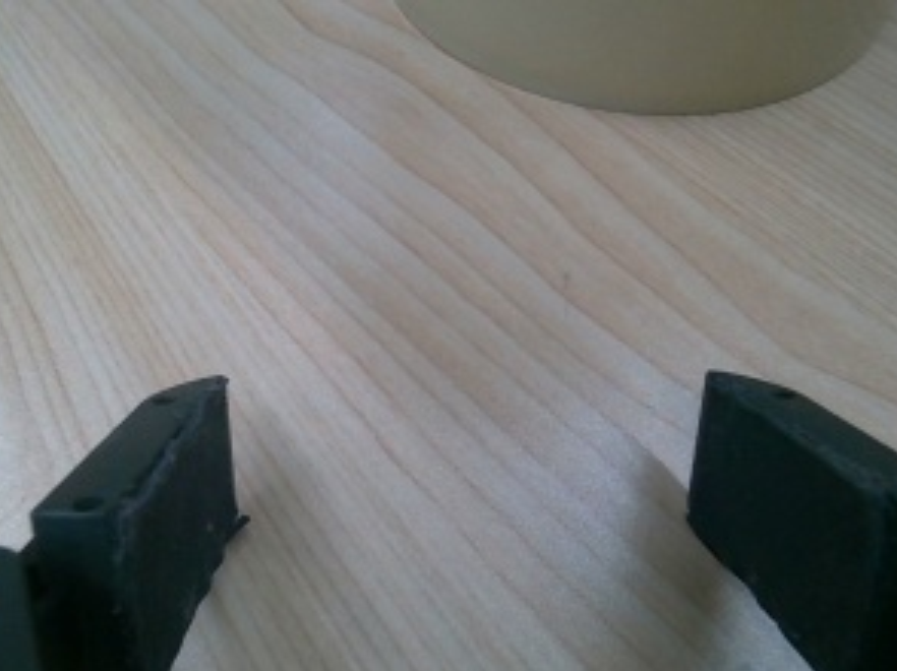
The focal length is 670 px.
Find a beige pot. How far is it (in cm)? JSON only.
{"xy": [654, 56], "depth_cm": 13.9}
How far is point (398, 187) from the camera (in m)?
0.139
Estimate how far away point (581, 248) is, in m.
0.130
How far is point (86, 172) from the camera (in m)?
0.142
